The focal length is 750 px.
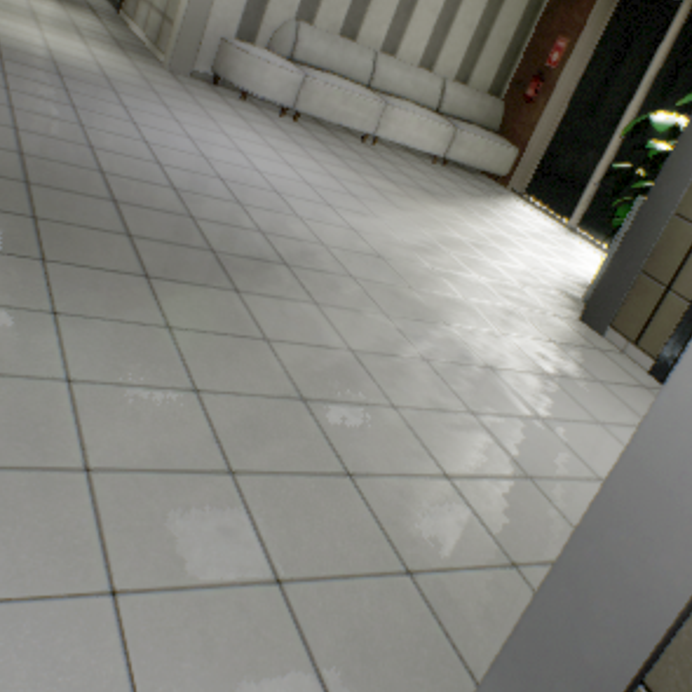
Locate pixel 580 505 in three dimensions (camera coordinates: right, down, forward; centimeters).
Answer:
(108, 72, 348)

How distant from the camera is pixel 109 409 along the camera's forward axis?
277cm

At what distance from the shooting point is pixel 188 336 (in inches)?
136

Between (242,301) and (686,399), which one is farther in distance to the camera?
(242,301)

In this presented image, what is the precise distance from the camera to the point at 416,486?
3.10 meters

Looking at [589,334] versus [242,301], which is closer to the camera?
[242,301]

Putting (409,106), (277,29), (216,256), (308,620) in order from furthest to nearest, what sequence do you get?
1. (409,106)
2. (277,29)
3. (216,256)
4. (308,620)

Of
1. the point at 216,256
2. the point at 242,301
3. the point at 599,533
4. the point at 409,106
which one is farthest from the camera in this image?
the point at 409,106

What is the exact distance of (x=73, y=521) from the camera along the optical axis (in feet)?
7.37

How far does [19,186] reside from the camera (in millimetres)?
4216

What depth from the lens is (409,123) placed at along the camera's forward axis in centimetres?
984

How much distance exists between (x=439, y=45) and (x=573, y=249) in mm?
3752

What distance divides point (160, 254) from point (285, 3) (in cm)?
634

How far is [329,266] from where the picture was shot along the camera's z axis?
5026mm

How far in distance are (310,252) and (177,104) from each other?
11.2ft

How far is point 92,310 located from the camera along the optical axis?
10.9 feet

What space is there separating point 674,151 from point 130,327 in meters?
4.36

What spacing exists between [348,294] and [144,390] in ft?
6.51

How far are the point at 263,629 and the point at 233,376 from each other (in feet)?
4.39

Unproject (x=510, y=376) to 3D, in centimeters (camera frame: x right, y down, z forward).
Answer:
(99, 17, 453)

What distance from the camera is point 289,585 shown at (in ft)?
7.73

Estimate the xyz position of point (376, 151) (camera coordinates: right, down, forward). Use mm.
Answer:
(404, -2566, 9604)

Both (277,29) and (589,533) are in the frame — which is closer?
(589,533)
